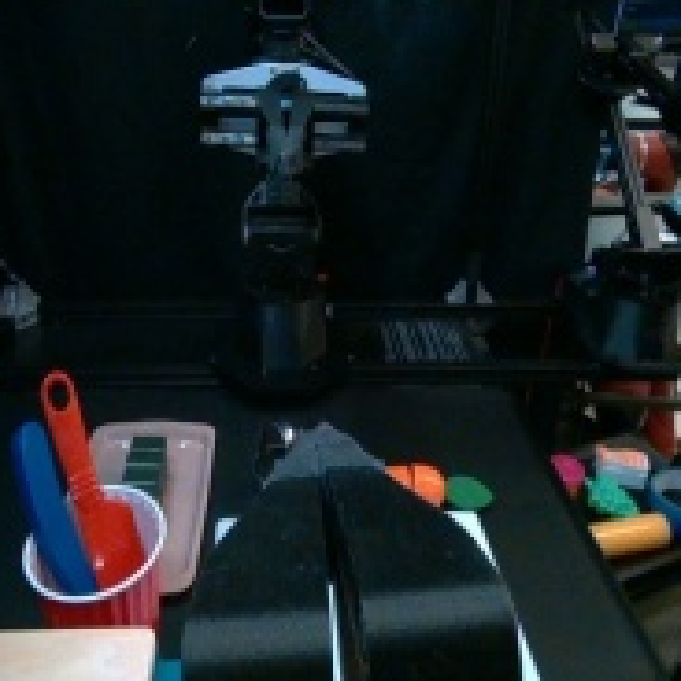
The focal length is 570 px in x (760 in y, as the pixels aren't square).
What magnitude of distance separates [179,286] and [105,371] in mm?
173

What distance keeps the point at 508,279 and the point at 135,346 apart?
570 millimetres

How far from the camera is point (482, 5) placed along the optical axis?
0.787m

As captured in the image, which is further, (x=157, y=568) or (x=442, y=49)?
(x=442, y=49)

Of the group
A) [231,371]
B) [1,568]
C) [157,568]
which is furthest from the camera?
[231,371]

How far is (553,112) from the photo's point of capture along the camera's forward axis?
833 millimetres

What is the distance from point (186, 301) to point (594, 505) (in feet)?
2.048

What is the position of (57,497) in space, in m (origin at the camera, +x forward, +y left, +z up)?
(0.367, 0.189, -0.079)

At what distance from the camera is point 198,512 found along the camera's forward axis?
548 mm

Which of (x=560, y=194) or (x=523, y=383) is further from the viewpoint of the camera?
(x=560, y=194)

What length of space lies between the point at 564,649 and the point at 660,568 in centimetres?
35.4

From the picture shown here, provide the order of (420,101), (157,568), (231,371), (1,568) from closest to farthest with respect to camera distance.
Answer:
(157,568), (1,568), (231,371), (420,101)

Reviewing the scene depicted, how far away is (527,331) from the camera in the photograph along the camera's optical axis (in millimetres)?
908

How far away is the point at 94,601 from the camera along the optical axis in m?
0.331

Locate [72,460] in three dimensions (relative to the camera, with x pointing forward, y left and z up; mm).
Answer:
(389, 190, -64)

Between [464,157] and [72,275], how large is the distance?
0.600 metres

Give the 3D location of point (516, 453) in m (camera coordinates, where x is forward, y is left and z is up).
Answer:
(0.649, -0.196, -0.095)

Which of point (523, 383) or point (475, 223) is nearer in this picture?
point (523, 383)

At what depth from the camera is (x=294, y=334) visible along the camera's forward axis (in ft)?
2.326

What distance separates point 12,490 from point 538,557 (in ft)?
1.717

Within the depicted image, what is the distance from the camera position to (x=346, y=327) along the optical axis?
86.5cm

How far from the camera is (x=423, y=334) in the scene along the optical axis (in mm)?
852

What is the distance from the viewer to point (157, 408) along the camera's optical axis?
2.260ft
